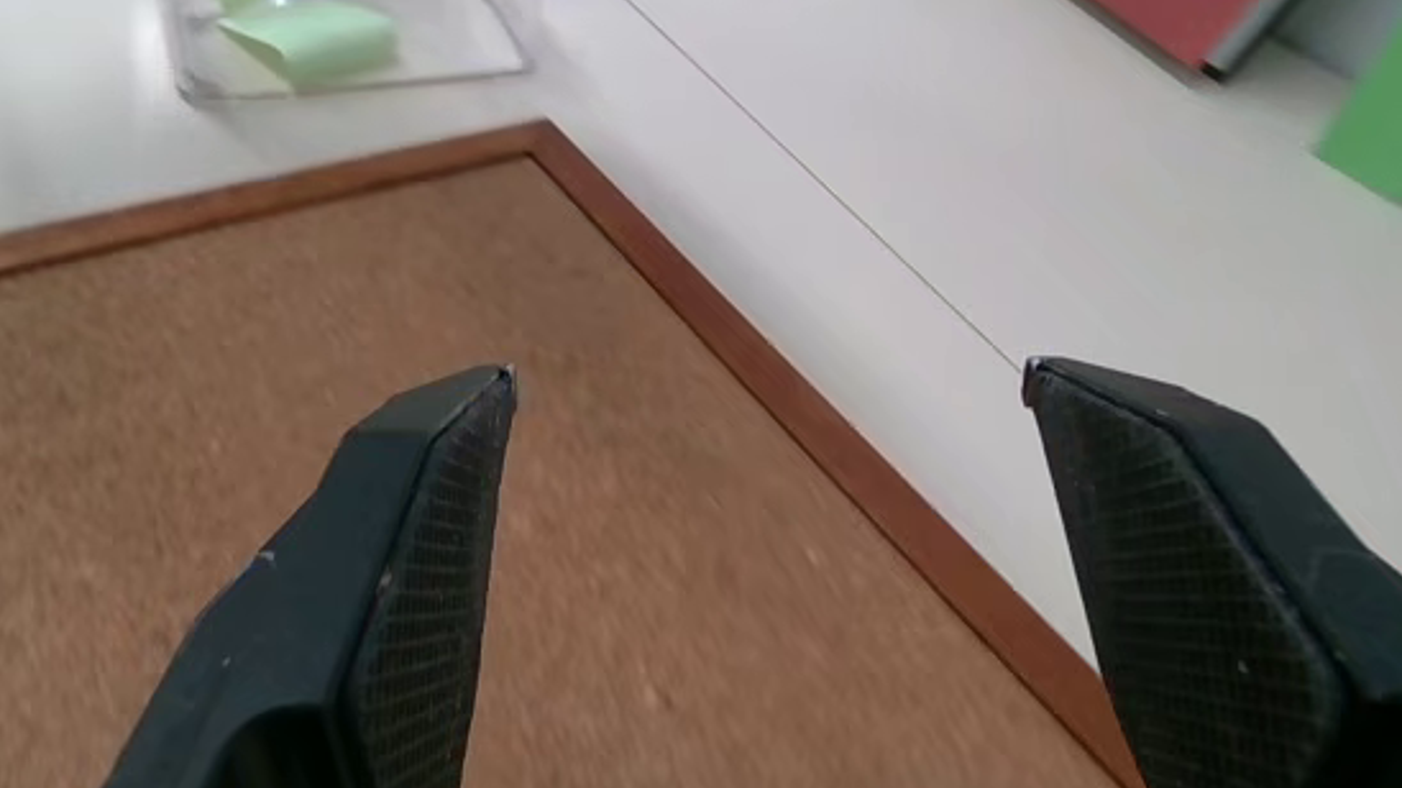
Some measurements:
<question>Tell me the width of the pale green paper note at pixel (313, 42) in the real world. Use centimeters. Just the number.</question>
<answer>3.1</answer>
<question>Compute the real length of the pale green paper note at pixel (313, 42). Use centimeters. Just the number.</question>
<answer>5.5</answer>
